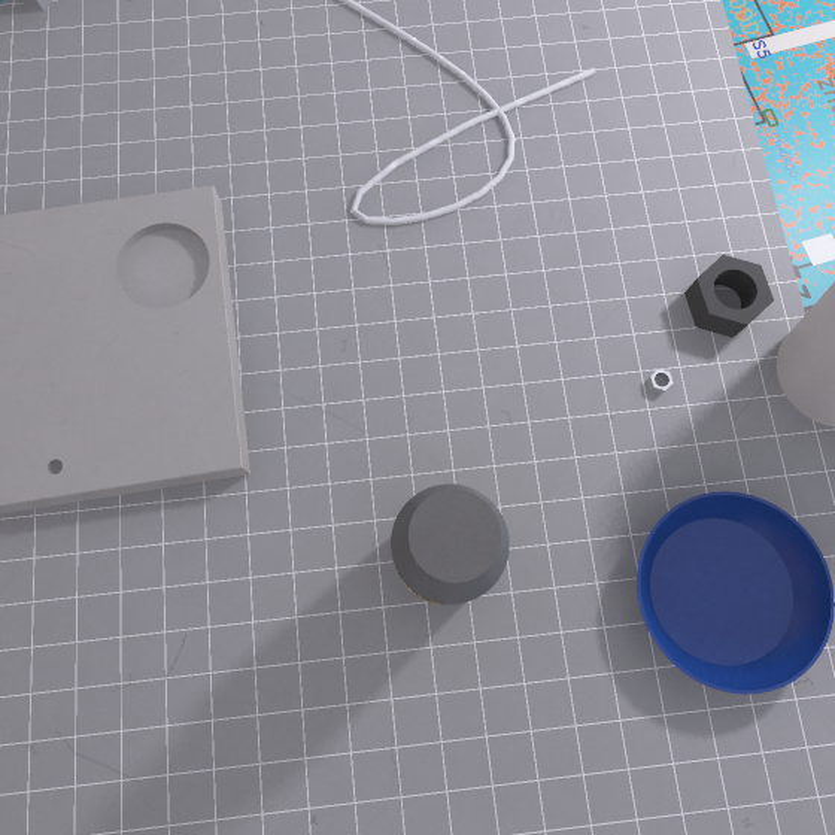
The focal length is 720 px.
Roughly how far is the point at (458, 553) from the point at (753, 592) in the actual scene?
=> 16.5 centimeters
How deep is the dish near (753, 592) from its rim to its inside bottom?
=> 1.4 centimeters
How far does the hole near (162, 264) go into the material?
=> 0.6 centimeters
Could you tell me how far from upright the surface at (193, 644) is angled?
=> 90 deg
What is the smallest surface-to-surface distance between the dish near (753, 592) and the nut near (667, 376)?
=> 5.3 centimeters
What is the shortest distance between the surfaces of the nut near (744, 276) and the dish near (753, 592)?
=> 7.9 centimeters
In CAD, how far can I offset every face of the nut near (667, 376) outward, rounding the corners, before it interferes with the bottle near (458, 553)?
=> 10.5 centimeters
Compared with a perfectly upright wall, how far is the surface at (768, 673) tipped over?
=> 33 deg
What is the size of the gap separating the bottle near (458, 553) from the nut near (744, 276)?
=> 14.5 centimeters
